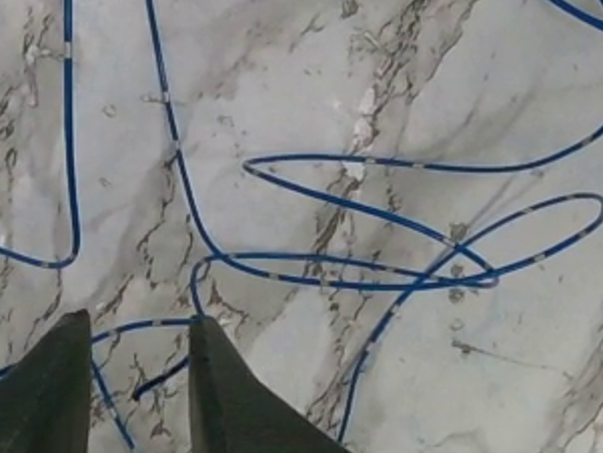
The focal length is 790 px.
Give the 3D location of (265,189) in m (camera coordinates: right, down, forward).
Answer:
(-0.010, -0.010, 0.218)

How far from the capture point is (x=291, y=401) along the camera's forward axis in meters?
0.23

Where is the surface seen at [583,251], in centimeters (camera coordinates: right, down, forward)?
(8.3, 0.8, 25.1)

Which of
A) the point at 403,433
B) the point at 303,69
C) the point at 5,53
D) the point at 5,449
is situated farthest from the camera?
the point at 403,433

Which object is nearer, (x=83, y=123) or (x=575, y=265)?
(x=83, y=123)

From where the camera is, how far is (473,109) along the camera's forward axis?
0.23 metres

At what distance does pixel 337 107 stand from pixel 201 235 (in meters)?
0.05

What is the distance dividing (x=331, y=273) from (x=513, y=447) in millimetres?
86

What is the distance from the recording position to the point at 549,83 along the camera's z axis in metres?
0.24

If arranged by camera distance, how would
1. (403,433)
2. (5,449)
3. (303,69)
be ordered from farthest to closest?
1. (403,433)
2. (303,69)
3. (5,449)

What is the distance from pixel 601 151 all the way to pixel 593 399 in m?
0.08

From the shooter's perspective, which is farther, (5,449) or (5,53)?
(5,53)

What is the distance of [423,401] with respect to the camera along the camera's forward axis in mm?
245

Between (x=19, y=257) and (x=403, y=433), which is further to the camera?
(x=403, y=433)

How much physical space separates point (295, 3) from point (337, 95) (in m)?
0.03

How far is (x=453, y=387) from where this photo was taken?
0.812 ft

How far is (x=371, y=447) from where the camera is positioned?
24.3cm

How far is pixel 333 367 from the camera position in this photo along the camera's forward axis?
0.23 m

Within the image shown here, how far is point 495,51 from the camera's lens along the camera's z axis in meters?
0.23

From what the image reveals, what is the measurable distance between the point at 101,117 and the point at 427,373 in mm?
123

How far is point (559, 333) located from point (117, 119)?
5.89 inches

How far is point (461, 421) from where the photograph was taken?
251 millimetres

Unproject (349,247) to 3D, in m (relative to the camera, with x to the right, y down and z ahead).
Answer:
(0.013, 0.006, 0.228)
